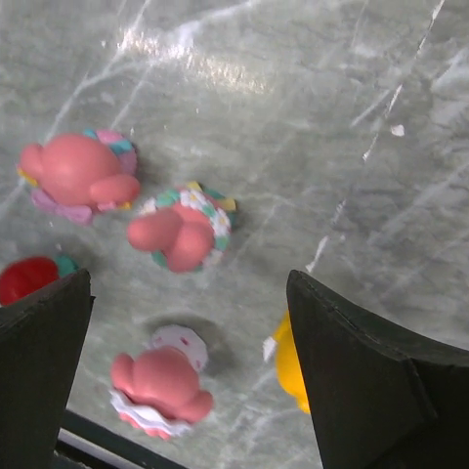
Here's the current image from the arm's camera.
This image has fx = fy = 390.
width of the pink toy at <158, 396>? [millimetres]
45
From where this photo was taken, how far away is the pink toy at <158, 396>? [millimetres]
195
